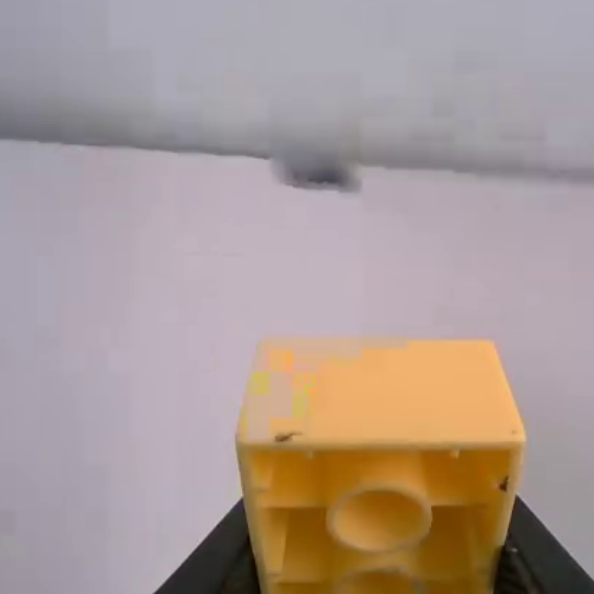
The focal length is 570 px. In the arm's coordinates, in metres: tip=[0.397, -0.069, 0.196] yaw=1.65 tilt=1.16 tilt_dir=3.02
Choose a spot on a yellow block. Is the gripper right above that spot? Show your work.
Yellow block: pixel (391, 405)
Where the gripper would land: (377, 512)
Error right in the picture ~ -0.012 m (as if seen from straight overhead; perspective puts the point's pixel right of the landing spot)
Error up in the picture ~ 0.003 m
Picture right, in the arm's axes = (cos(yaw), sin(yaw)) = (cos(1.65), sin(1.65)) = (-0.079, 0.997)
Picture up, in the arm's axes = (-sin(yaw), cos(yaw)) = (-0.997, -0.079)
Move = error right * picture right + error up * picture up = -0.012 * (-0.079, 0.997) + 0.003 * (-0.997, -0.079) = (-0.002, -0.012) m
New position = tip + move = (0.397, -0.069) + (-0.002, -0.012) = (0.395, -0.081) m
Distance to move = sqrt((-0.002)**2 + (-0.012)**2) = 0.012 m
Lined up (within 0.02 m)? 0.012 < 0.02, so yes
